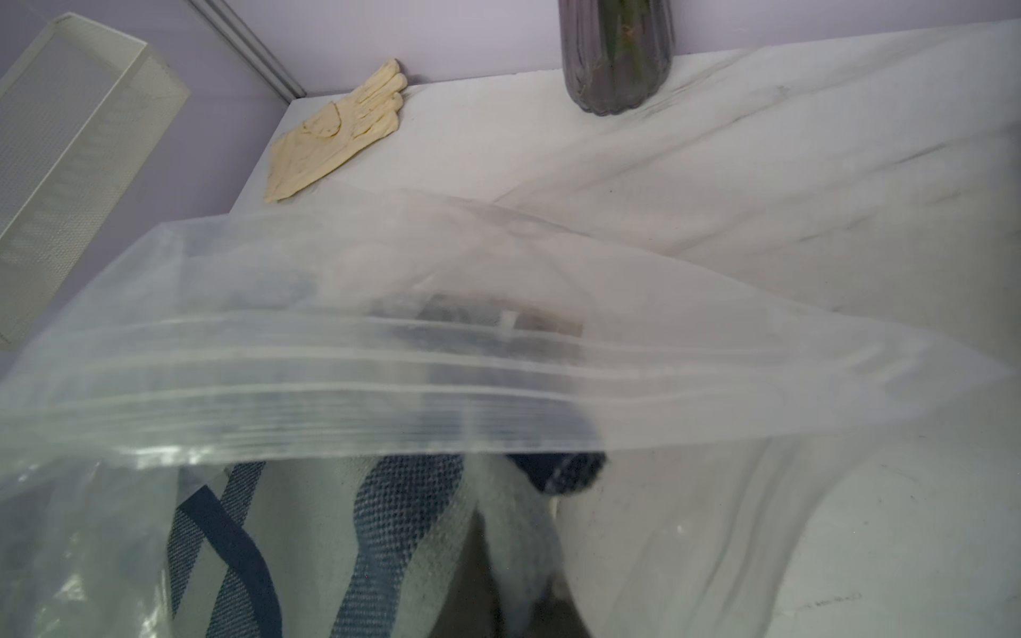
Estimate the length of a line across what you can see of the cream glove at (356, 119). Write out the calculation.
Real span ≈ 26.2 cm
Edge pixels: (267, 183), (406, 85)
Span in the image = √((406 − 267)² + (183 − 85)²) = 170 px
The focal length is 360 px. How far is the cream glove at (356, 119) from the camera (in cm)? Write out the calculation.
Distance = focal length × real span ÷ span in the image = 360 × 26.2 ÷ 170 = 55.5 cm
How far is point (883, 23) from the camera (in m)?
0.297
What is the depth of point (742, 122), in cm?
31.4
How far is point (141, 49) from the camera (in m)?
0.385
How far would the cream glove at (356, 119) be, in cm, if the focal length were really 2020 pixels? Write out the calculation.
Distance = focal length × real span ÷ span in the image = 2020 × 26.2 ÷ 170 = 311.3 cm
